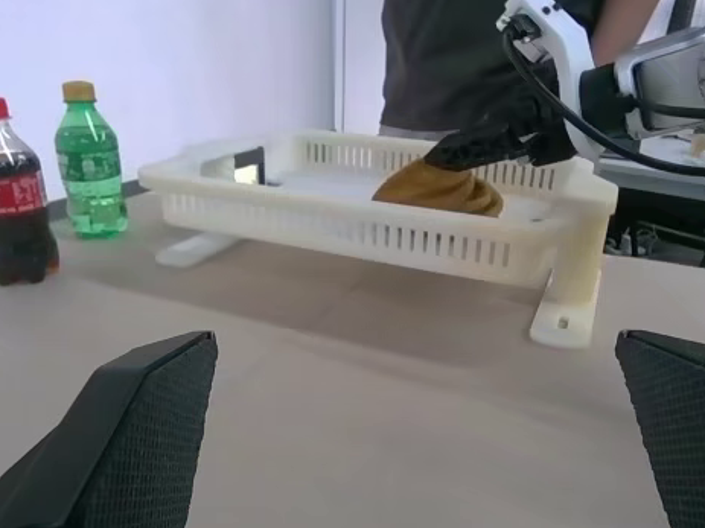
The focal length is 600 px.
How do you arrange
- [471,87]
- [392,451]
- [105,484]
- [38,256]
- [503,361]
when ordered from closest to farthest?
[105,484]
[392,451]
[503,361]
[38,256]
[471,87]

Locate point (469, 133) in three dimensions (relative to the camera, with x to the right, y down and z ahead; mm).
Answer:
(85, -95, 442)

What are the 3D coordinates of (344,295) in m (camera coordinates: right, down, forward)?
(-0.006, 0.027, 0.504)

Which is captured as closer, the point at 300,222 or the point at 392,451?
the point at 392,451

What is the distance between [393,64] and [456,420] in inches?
31.51

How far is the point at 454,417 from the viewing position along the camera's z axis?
0.338 m

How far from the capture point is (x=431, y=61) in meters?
0.968

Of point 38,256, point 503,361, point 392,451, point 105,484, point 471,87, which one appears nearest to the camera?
point 105,484

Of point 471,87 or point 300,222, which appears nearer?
point 300,222

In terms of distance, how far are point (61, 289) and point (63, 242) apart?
0.135 meters

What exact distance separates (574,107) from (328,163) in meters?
0.348

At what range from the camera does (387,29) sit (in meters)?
1.008

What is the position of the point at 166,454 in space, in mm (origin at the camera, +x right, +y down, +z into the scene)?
(-24, 25, 78)

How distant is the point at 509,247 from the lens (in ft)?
1.272

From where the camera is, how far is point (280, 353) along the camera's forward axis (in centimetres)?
41.2

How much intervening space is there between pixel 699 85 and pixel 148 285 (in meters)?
0.430

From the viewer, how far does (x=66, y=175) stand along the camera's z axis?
23.58 inches

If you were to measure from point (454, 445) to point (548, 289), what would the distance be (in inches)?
8.50

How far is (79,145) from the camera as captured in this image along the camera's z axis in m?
0.585

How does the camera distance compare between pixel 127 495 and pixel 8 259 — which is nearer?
pixel 127 495

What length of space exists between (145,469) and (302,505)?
0.703 ft

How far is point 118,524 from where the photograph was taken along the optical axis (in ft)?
0.210

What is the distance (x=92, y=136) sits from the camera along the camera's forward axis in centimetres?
58.9
